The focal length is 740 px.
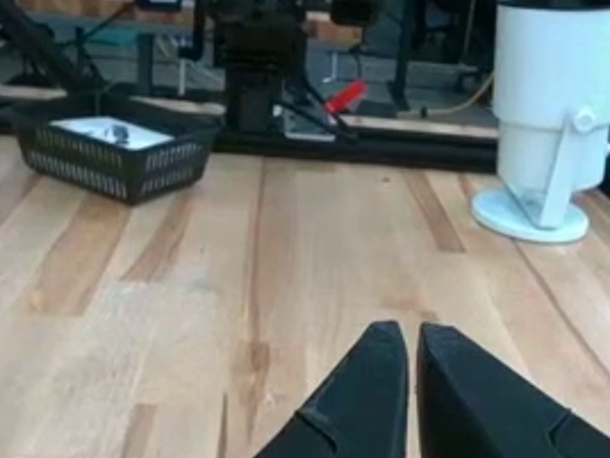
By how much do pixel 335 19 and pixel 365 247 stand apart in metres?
0.177

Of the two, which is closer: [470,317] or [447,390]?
[447,390]

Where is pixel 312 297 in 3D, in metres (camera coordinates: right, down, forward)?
(0.006, 0.045, 0.494)

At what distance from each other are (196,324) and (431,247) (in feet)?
0.712

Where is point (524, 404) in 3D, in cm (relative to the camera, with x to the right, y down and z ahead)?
(2.3, 1.9, 7.7)

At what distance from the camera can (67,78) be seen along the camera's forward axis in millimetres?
722

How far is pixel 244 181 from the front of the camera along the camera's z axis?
0.683 metres

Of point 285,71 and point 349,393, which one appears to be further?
point 285,71

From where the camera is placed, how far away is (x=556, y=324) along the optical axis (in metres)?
0.484

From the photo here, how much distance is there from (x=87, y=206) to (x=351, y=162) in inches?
10.87

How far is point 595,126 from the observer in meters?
0.571

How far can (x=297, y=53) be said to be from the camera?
0.732m

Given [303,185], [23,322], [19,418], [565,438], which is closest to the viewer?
[565,438]

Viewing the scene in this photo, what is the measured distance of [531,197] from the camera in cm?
61.6

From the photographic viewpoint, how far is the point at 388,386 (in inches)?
3.23

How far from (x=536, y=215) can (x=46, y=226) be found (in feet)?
1.277

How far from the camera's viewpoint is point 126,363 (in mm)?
410

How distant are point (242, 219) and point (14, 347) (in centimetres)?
22.6

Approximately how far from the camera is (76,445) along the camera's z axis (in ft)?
1.135

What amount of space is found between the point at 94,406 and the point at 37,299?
0.383ft

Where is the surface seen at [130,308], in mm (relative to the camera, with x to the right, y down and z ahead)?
(-105, 49, 460)

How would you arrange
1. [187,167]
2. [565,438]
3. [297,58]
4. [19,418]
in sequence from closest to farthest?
[565,438] < [19,418] < [187,167] < [297,58]

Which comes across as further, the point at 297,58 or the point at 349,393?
the point at 297,58
